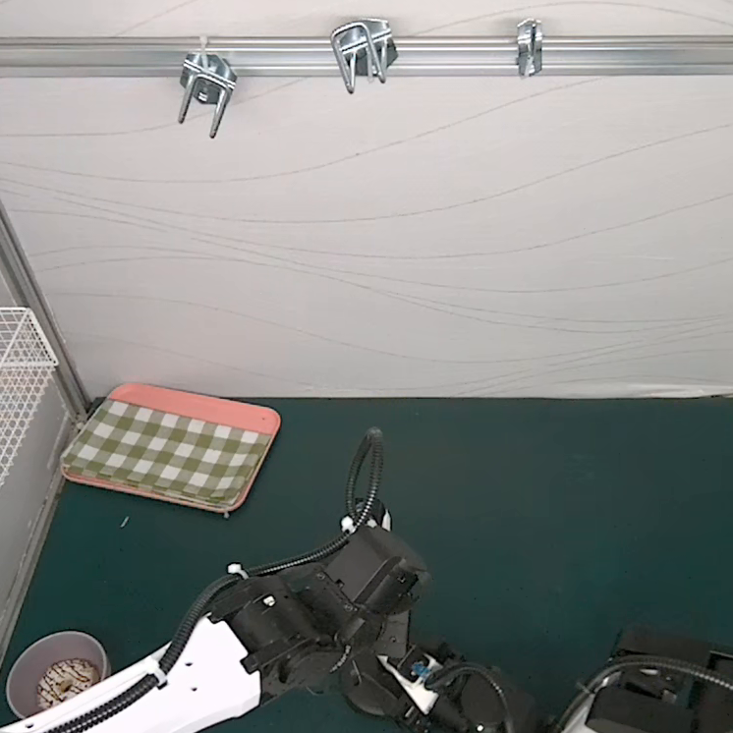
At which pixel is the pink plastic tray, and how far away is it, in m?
(170, 402), 1.232 m
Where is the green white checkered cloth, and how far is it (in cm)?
(147, 450), 116.2 cm
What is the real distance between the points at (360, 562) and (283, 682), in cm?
11.0
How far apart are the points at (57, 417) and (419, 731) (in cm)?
82.7
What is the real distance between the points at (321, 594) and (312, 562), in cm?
2.8
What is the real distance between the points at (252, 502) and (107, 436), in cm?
27.7
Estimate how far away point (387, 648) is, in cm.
68.5
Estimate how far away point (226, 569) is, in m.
0.58
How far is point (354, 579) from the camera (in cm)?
57.0
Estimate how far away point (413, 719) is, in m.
0.79
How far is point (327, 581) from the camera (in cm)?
57.5
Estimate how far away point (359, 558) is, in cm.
57.5
